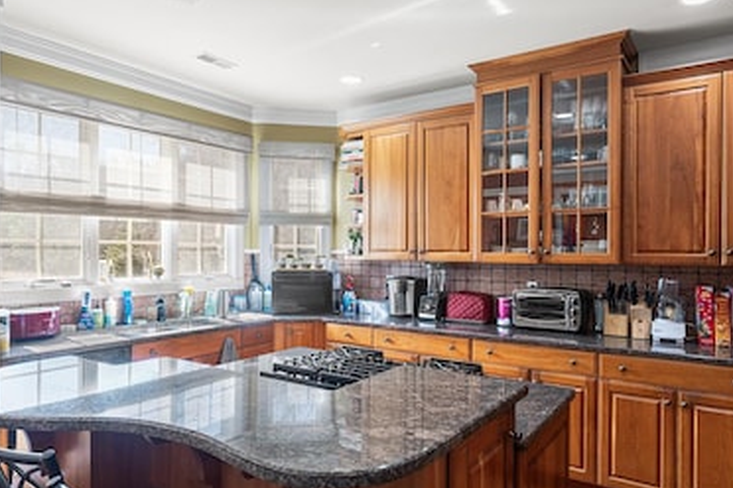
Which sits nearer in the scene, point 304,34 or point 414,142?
point 304,34

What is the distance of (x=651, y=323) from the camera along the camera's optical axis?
10.4 ft

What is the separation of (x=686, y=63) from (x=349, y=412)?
3226 mm

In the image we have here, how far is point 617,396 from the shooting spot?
9.54 ft

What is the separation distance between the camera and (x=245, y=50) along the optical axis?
11.5 ft

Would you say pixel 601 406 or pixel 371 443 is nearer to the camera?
pixel 371 443

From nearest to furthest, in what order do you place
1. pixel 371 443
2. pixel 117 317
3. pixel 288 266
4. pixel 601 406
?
pixel 371 443 → pixel 601 406 → pixel 117 317 → pixel 288 266

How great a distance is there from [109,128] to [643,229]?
3.63 m

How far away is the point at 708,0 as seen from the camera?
108 inches

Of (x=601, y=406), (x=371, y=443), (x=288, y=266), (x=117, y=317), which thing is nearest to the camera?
(x=371, y=443)

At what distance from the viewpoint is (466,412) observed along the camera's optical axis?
1.29 metres

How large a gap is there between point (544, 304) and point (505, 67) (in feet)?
5.32

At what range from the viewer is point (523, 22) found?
3.04 metres

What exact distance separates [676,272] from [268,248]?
321cm

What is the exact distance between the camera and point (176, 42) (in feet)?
11.1

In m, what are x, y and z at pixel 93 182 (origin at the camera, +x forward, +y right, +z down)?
(3.74, -1.90, -0.43)

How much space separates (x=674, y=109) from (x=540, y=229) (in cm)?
102

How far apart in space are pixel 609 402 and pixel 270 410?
2.30 meters

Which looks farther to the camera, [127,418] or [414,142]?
[414,142]

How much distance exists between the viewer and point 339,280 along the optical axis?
488 centimetres

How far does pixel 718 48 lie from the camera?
3.22 m

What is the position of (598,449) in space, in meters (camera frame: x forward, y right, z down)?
(2.97, 1.31, 1.16)

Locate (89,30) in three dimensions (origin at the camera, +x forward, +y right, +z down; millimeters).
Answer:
(3253, -1665, -1284)
